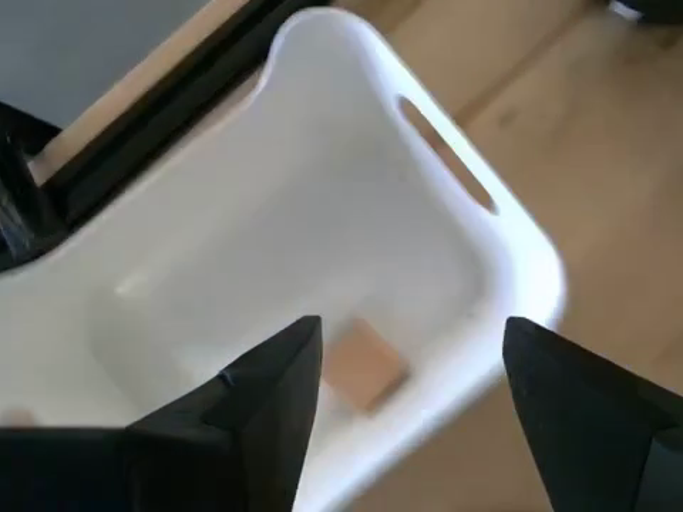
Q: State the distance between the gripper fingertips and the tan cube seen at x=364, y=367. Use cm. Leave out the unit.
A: 9.8
